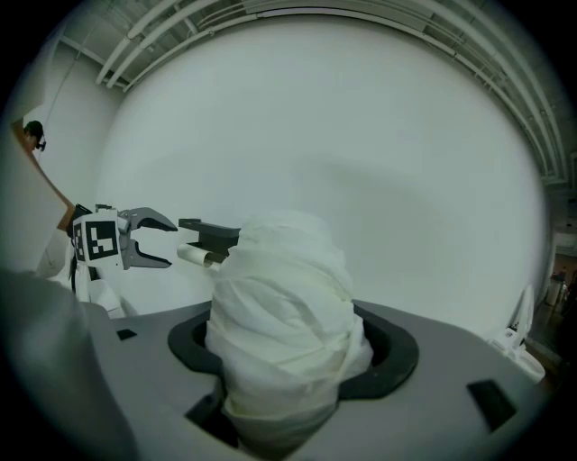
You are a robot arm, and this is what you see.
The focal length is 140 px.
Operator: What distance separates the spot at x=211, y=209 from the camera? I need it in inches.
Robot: Around 15.3 inches
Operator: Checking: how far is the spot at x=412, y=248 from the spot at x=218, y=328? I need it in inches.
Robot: Around 18.5 inches
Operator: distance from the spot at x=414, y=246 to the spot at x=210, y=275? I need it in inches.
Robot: Around 25.4 inches
